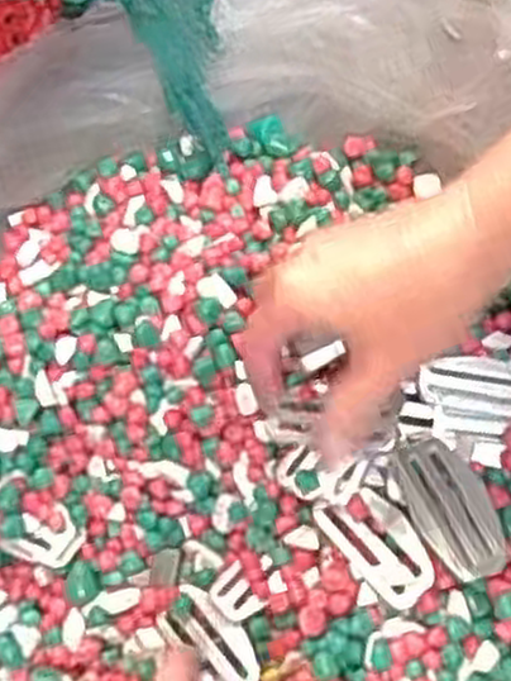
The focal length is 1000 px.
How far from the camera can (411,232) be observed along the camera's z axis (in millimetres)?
373

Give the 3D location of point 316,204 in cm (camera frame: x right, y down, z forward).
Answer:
(3.1, -6.9, 49.9)

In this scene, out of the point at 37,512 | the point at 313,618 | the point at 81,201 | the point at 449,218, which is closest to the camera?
the point at 449,218

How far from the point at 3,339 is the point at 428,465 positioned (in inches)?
8.20

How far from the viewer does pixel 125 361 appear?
48.5 cm

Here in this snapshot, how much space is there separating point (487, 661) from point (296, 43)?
30.9 cm

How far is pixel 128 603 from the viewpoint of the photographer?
0.466 metres

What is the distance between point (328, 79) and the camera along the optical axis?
522 mm

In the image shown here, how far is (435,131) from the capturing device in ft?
1.642

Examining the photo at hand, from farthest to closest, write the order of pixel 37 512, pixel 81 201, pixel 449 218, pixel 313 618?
1. pixel 81 201
2. pixel 37 512
3. pixel 313 618
4. pixel 449 218

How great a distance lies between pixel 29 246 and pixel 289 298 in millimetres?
178

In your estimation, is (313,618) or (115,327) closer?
(313,618)

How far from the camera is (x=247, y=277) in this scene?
0.480m

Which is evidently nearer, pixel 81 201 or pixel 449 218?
pixel 449 218

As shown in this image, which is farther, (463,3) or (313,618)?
(463,3)

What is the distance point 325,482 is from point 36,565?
14.3 cm

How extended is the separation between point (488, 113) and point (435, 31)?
0.173ft

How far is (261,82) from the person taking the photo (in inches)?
21.00

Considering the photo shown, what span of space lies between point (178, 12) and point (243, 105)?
0.062 m

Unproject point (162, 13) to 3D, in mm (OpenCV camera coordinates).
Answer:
(-49, -171, 508)

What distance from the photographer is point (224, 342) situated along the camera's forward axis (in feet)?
1.548

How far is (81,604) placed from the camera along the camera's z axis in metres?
0.469

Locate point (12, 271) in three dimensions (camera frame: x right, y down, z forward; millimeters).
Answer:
(-124, -35, 508)
